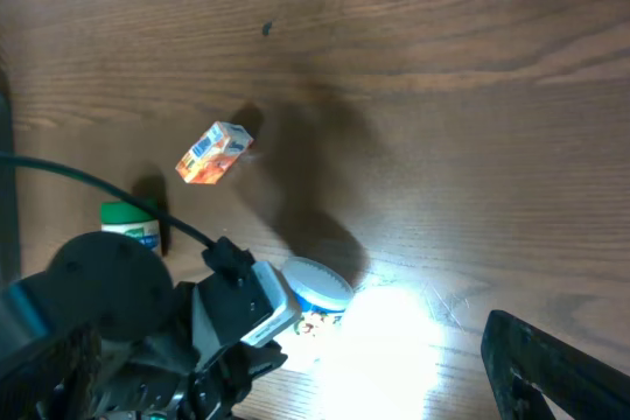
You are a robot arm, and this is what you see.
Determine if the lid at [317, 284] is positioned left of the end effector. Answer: no
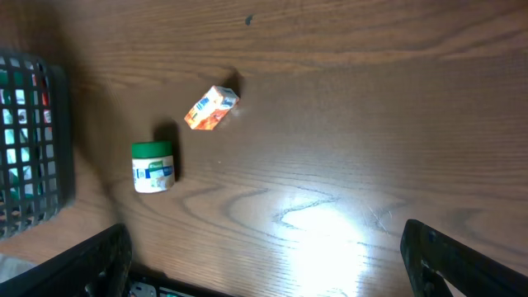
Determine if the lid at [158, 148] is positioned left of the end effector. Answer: yes
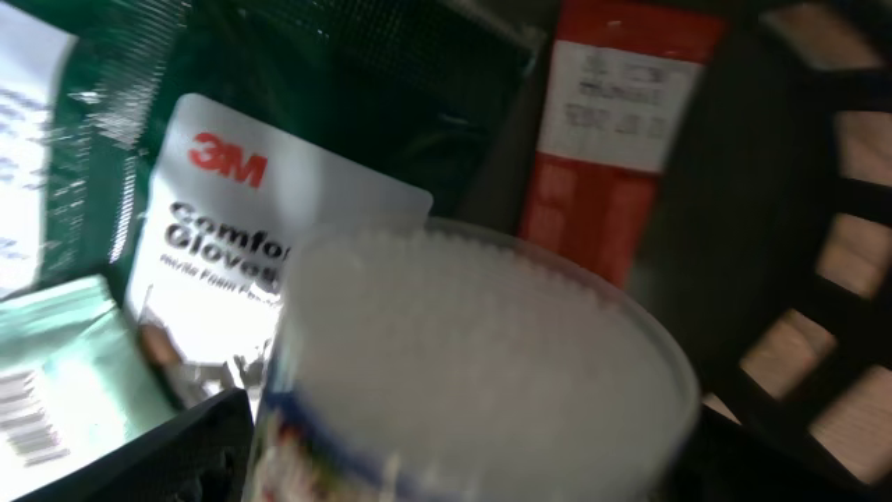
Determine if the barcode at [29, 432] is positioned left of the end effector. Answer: yes
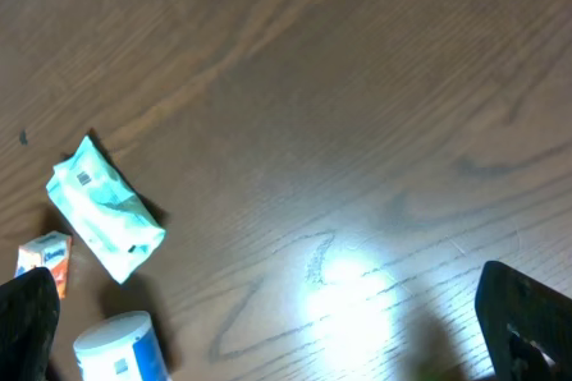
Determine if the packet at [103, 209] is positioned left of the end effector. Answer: yes
